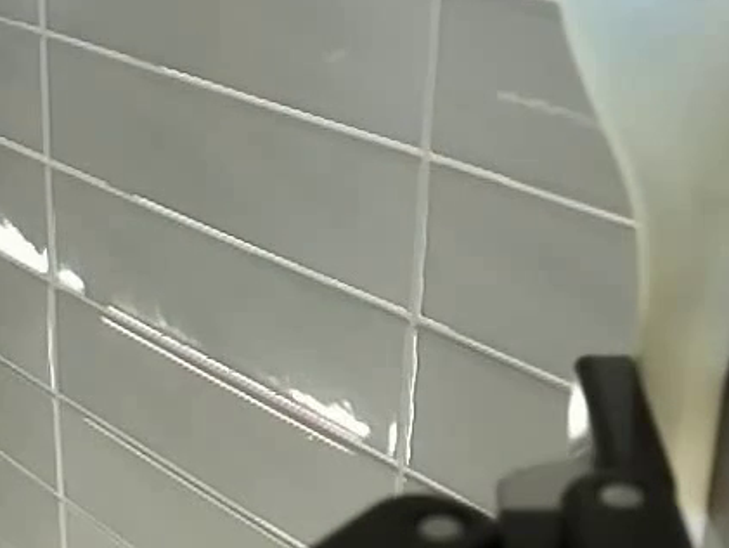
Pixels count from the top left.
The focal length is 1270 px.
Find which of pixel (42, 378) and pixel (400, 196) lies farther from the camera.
pixel (42, 378)
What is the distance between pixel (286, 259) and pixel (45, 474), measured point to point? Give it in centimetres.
about 47.2 cm
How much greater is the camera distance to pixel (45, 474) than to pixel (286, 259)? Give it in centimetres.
about 34.8 cm
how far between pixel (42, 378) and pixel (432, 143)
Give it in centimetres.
about 57.1 cm
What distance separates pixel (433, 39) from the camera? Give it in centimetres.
about 72.1 cm
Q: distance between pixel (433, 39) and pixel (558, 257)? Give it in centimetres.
about 14.4 cm
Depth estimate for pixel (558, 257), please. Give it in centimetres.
about 69.3 cm
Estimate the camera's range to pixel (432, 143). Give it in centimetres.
about 74.3 cm
